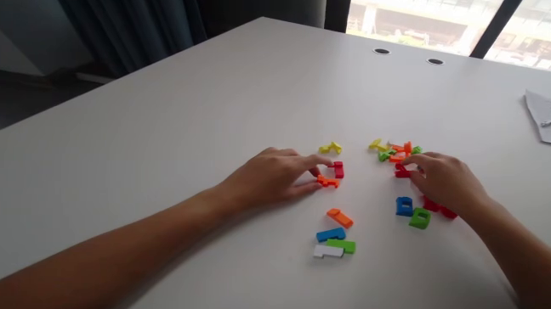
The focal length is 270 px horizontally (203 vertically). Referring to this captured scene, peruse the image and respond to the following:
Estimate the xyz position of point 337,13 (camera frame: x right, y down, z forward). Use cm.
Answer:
(33.7, -100.6, 146.0)

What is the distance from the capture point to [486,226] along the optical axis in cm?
25.3

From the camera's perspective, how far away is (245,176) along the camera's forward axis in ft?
1.171

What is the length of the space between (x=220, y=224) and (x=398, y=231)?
0.234m

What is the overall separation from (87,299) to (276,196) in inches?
8.49

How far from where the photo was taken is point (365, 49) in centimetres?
109.6

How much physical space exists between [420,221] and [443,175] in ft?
0.325

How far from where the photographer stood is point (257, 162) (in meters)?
0.378

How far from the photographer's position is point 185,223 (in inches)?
12.69

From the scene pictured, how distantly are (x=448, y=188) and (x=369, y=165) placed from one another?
0.555 ft

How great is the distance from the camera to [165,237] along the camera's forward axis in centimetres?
31.5

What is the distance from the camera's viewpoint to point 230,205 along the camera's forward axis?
33.6 centimetres

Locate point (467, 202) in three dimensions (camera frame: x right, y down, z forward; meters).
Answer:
(0.231, 0.078, 0.274)

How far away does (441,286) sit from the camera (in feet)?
0.882

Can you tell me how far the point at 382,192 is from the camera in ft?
1.314

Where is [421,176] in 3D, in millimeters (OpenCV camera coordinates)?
(219, 44, 362)
